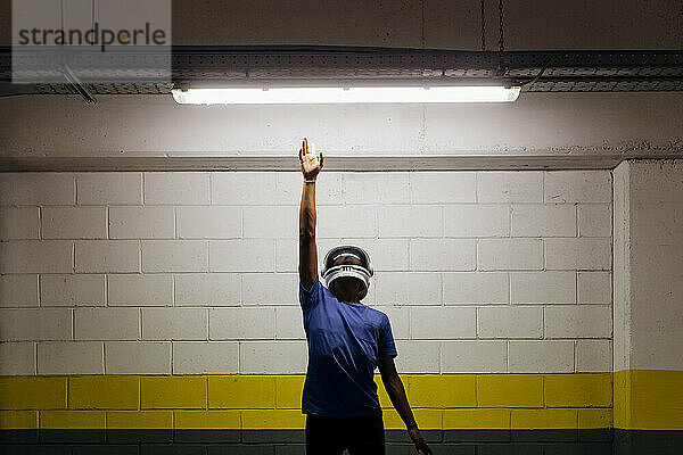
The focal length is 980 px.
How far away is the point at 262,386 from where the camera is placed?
704 centimetres

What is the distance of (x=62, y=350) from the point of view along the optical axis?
7.10m

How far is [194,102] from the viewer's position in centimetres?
613

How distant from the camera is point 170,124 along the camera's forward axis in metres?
6.80

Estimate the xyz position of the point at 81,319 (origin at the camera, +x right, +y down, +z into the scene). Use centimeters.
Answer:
(-188, 66, 711)

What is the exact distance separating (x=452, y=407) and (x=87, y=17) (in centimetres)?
372

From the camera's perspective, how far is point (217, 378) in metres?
7.05

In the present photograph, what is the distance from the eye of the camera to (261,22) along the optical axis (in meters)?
6.67

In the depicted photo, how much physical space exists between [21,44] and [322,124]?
2.11 metres

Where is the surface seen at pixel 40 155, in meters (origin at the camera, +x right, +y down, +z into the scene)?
(-2.08, -0.50, 6.80)

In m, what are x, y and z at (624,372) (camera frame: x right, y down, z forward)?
(1.96, 1.01, 6.81)

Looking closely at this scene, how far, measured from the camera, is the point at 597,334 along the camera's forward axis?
23.2 ft

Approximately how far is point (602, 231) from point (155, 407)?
3.47m

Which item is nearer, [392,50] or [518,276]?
[392,50]

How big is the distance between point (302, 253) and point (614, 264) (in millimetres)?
2702

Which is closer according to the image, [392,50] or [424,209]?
[392,50]

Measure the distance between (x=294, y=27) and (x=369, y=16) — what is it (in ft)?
1.69

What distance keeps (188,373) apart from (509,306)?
236 cm

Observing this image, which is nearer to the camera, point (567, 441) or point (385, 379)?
point (385, 379)

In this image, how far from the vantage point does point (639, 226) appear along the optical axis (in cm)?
681

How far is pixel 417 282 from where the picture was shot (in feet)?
23.3
